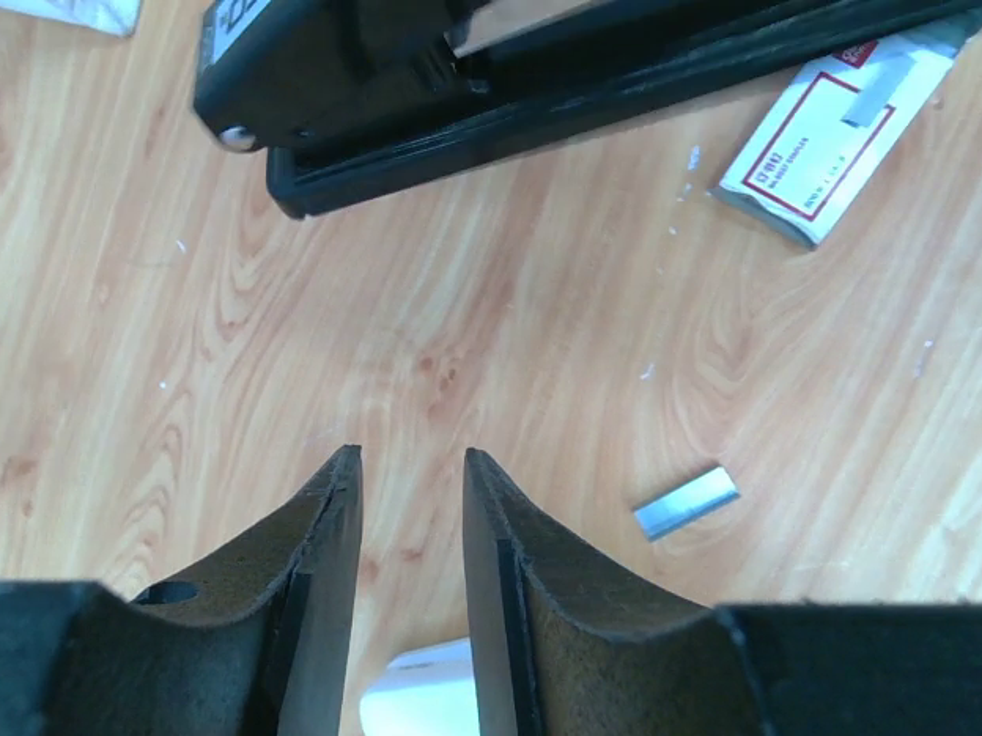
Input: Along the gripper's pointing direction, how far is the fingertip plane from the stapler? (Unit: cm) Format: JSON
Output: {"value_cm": 3.3}
